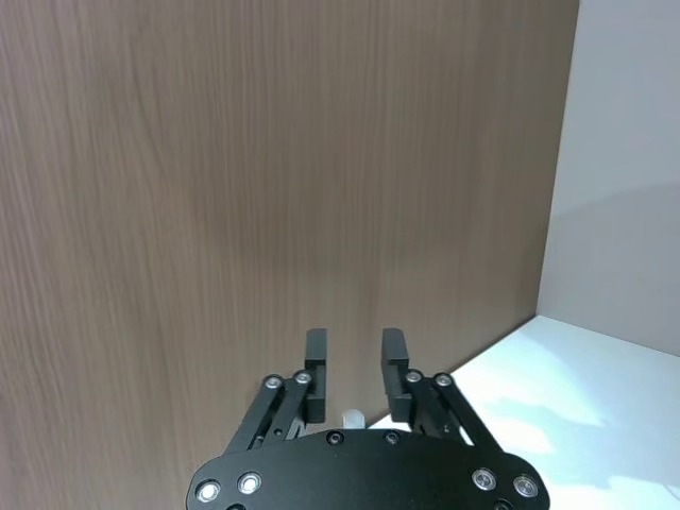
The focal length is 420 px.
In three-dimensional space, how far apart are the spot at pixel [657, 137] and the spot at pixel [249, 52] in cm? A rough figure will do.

58

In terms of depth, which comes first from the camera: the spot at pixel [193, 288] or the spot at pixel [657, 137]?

spot at pixel [193, 288]

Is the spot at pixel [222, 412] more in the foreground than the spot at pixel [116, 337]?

No

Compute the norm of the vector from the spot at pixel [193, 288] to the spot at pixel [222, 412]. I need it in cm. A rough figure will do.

11

